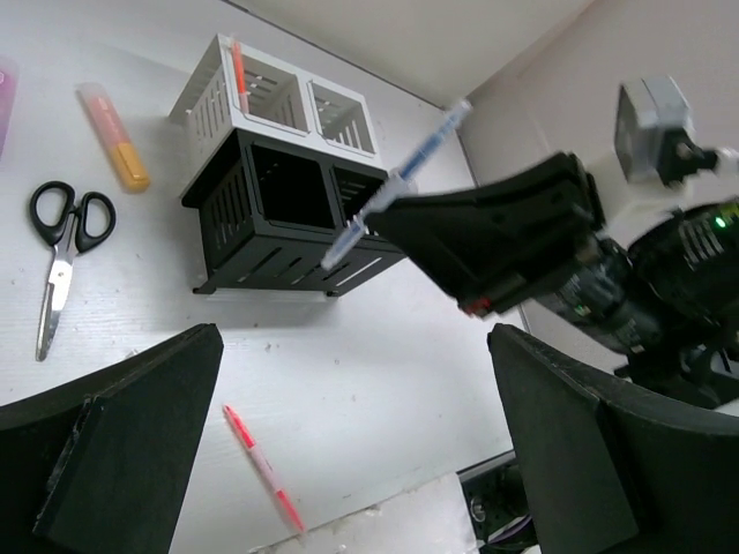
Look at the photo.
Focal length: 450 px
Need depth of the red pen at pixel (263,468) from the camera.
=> 0.418 meters
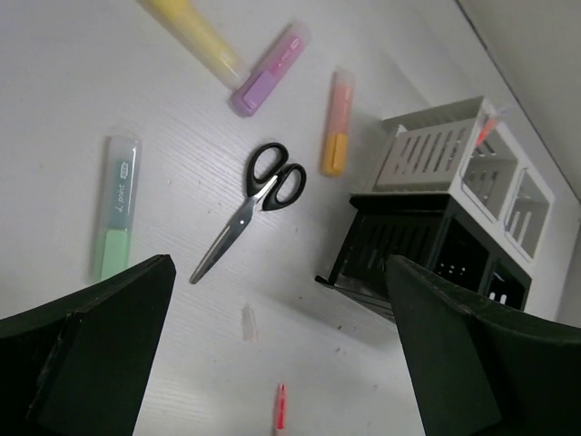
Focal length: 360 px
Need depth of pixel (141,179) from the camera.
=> 0.291 meters
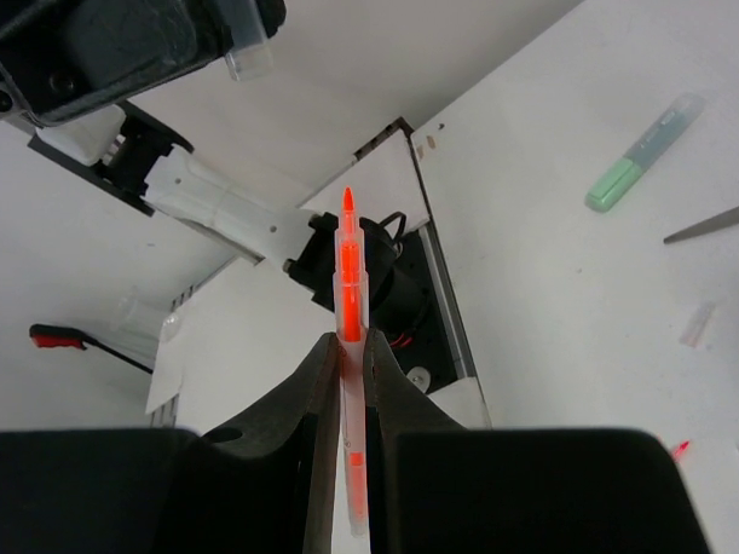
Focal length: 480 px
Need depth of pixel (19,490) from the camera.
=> 0.031 meters
